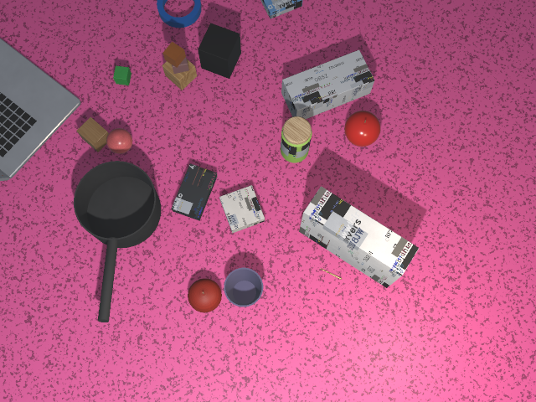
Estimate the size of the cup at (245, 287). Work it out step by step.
Physical size ≈ 8.0 cm
Opposite edges: (224, 287), (262, 287)
Apparent size = 262 − 224 = 38 px
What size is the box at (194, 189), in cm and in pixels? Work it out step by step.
Physical size ≈ 11.2 cm
Opposite edges: (185, 215), (203, 168)
Apparent size = √((203 − 185)² + (215 − 168)²) = 50 px
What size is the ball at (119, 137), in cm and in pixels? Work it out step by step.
Physical size ≈ 5.5 cm
Opposite edges: (119, 128), (119, 153)
Apparent size = 153 − 128 = 25 px
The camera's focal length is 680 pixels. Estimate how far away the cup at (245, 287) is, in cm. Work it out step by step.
Depth = focal length × physical size / apparent size = 680 × 8.0 / 38 = 143.2 cm
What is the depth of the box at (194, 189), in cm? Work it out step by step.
Depth = focal length × physical size / apparent size = 680 × 11.2 / 50 = 152.3 cm
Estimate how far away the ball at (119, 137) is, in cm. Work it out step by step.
Depth = focal length × physical size / apparent size = 680 × 5.5 / 25 = 149.6 cm
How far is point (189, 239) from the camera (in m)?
1.48
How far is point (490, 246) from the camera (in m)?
1.48
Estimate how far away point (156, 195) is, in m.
1.41
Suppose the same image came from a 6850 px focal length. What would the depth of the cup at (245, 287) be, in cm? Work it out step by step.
Depth = focal length × physical size / apparent size = 6850 × 8.0 / 38 = 1442.1 cm
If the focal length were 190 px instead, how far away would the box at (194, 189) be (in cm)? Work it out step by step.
Depth = focal length × physical size / apparent size = 190 × 11.2 / 50 = 42.6 cm
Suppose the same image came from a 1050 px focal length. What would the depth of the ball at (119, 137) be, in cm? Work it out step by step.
Depth = focal length × physical size / apparent size = 1050 × 5.5 / 25 = 231.0 cm
